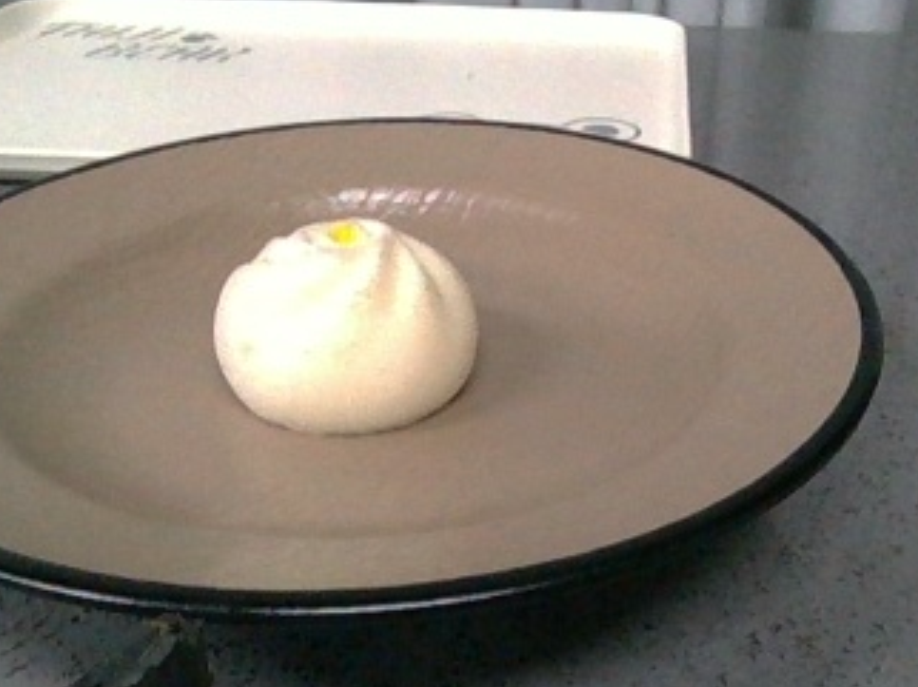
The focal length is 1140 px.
In this image, how far are the gripper's fingertips from the plate near 15,400? I need it in centimetres. Number only. 18.7
